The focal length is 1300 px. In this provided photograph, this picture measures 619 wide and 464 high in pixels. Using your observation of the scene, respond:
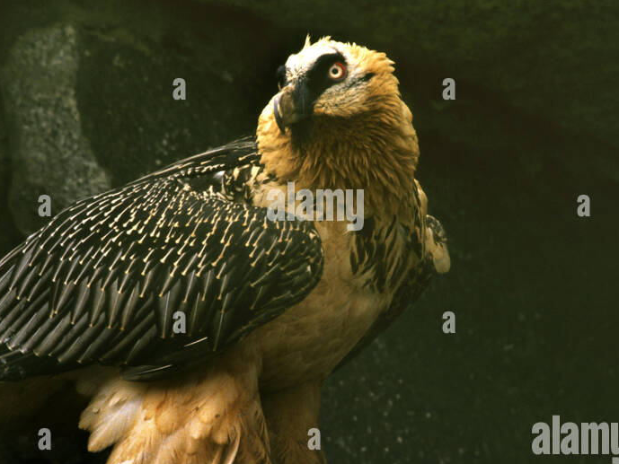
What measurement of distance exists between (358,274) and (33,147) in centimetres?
209

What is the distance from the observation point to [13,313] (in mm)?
4658

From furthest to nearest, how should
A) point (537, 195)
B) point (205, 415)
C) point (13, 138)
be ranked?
point (537, 195) > point (13, 138) > point (205, 415)

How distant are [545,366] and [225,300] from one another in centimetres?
302

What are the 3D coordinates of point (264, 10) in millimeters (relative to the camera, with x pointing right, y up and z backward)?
(-211, 1041, -6124)

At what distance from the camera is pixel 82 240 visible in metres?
4.69

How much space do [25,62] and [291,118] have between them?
2.14m

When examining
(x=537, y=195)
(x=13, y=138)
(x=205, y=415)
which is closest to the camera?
(x=205, y=415)

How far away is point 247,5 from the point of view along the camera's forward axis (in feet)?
20.1

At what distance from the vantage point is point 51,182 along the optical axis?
5931mm

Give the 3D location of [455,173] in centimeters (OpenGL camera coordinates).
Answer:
(77, 31, -685)

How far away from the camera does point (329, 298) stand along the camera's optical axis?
447 cm

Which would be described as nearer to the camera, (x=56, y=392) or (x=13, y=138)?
(x=56, y=392)

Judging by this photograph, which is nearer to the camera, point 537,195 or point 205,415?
point 205,415

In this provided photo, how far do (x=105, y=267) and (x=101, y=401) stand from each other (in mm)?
475

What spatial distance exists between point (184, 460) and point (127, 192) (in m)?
1.10

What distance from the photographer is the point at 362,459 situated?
6068 millimetres

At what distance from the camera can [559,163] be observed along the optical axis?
7.21 m

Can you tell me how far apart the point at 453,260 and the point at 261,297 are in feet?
8.48

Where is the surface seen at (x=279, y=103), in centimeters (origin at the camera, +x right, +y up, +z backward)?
(-10, 43, -432)

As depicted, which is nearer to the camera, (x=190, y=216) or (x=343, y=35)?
(x=190, y=216)

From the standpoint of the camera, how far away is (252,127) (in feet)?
21.0

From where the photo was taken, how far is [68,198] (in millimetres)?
5886
